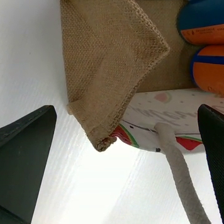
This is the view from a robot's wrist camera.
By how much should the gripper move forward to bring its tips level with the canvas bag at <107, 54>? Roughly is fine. 3 in
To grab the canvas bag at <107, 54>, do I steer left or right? left
